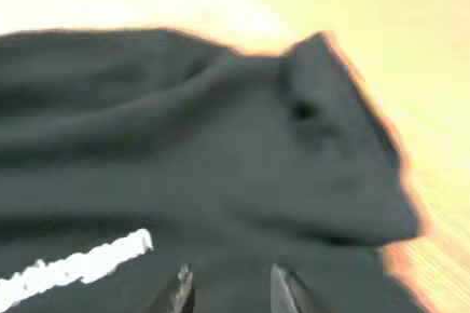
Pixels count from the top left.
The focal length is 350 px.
[INFO] the black fabric at pixel (85, 137) offset left or right of the fingertips: 7.2 cm left.
[INFO] fingers to the black fabric at pixel (85, 137) forward along the tool axis: 7.6 cm.
[INFO] Wrist image vertical direction from the gripper's centerline for the black fabric at pixel (85, 137): Up.
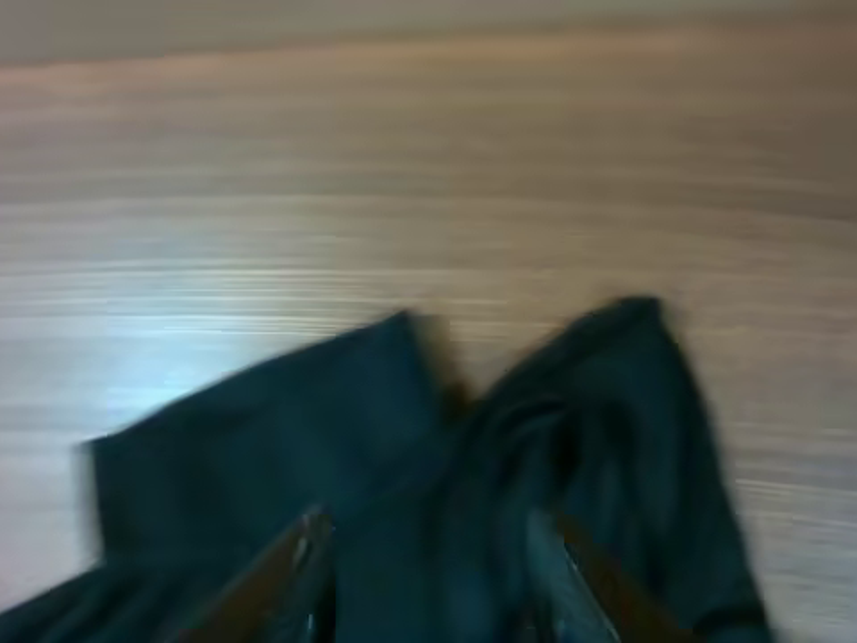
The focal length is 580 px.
[INFO] the black fabric at pixel (320, 429) offset left or right of the fingertips: 6.3 cm left.
[INFO] fingers to the black fabric at pixel (320, 429) forward along the tool axis: 16.9 cm.
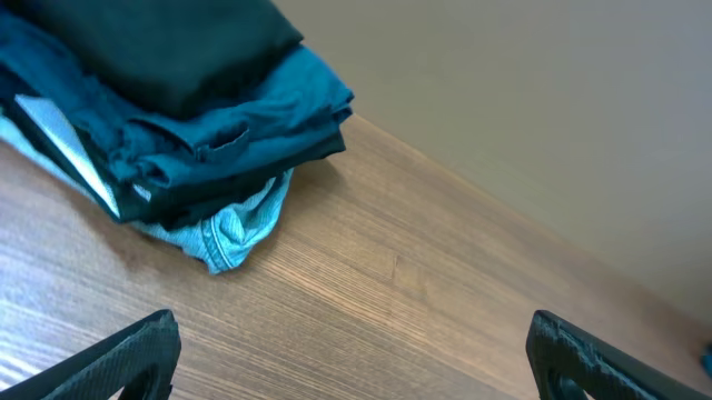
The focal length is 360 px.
[INFO] the black fabric at pixel (181, 51) offset left or right of the fingertips: 11.2 cm left.
[INFO] fingers to the black fabric at pixel (181, 51) forward along the tool axis: 17.9 cm.
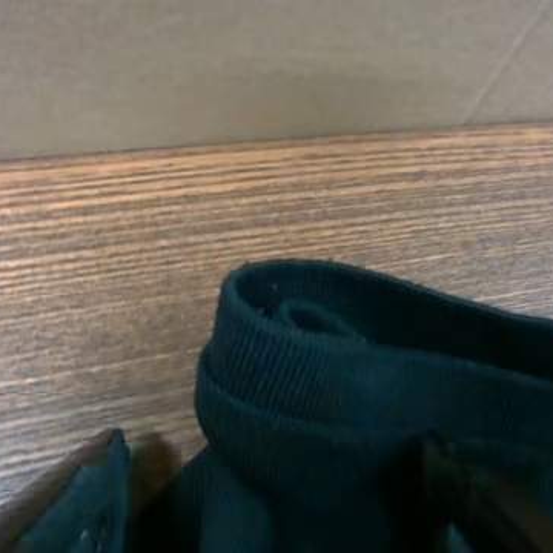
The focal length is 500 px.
[INFO] the black fabric at pixel (360, 363) offset left or right of the fingertips: 1.5 cm right.
